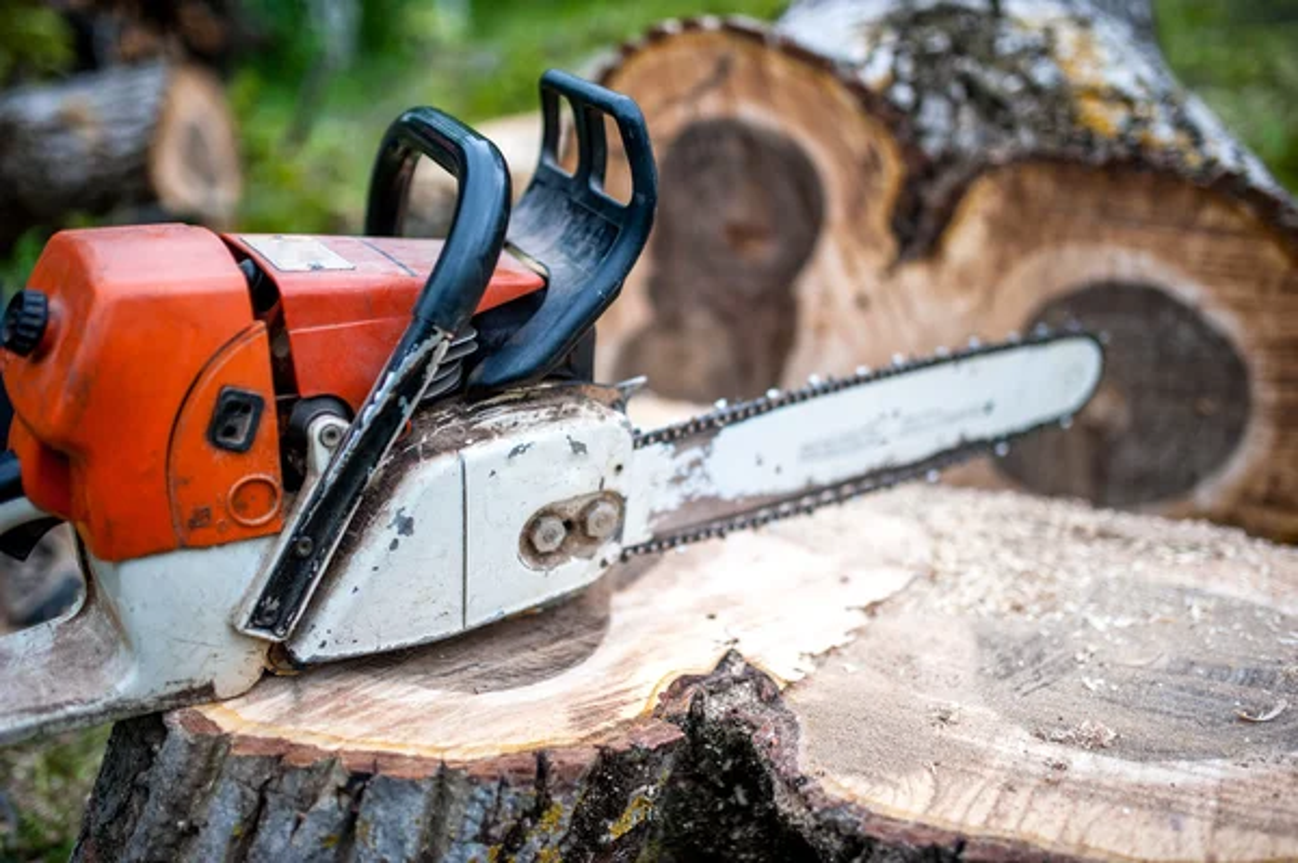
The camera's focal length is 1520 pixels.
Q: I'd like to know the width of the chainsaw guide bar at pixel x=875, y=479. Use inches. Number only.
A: 2.9
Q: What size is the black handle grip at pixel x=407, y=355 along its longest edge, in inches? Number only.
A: 11.0
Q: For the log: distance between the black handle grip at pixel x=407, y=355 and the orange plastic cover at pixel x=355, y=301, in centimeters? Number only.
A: 4.7
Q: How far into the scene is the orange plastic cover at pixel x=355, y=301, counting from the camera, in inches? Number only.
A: 31.5
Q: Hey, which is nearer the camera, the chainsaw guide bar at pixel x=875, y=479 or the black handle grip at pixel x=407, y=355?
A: black handle grip
